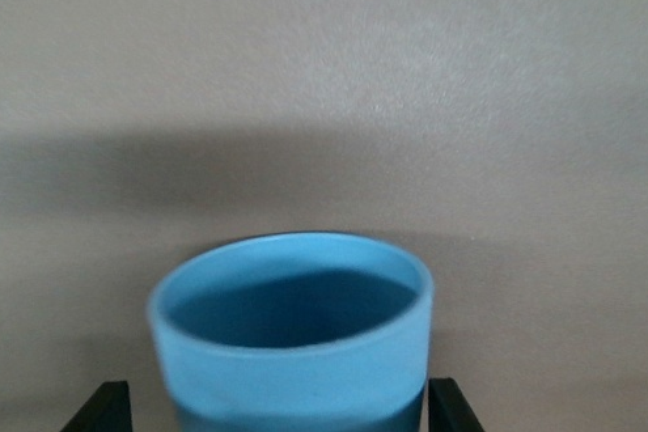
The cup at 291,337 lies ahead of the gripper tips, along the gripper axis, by 1.4 centimeters.
